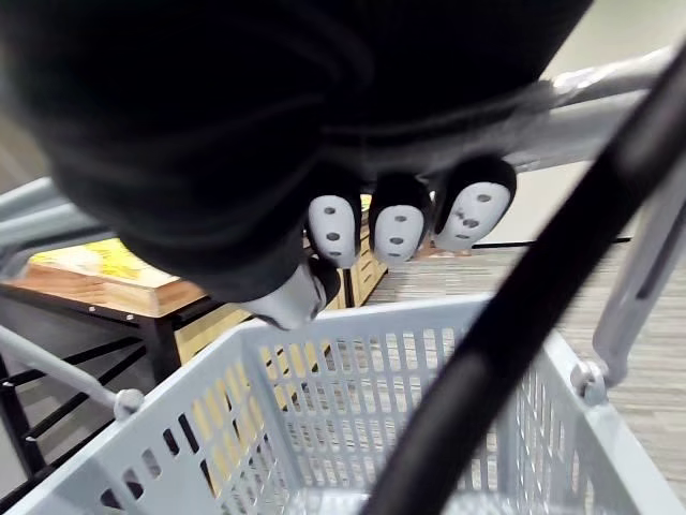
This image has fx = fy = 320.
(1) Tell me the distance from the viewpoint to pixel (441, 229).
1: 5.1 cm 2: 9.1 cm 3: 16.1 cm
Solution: 2
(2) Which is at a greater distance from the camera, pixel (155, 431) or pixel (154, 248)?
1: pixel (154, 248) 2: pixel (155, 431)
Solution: 2
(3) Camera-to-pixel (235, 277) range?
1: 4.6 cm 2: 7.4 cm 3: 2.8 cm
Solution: 2
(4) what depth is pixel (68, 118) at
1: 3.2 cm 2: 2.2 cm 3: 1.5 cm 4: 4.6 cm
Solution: 4
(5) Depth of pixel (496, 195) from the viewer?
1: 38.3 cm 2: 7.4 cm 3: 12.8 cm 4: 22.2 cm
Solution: 2
